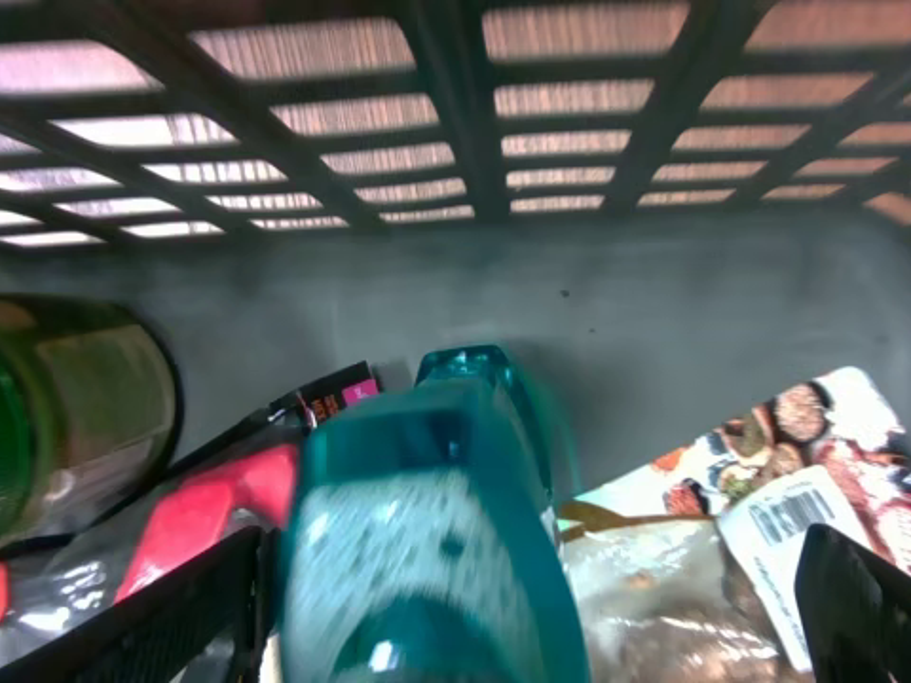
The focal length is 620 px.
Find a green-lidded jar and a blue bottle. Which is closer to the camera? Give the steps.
Green-lidded jar: pixel (52, 370), depth ≈ 15.1 cm
Blue bottle: pixel (427, 598), depth ≈ 6.8 cm
Compare the depths: 6.8 < 15.1
Closer to the camera: blue bottle
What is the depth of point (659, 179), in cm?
15.3
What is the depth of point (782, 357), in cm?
20.2
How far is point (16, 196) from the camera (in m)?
0.136
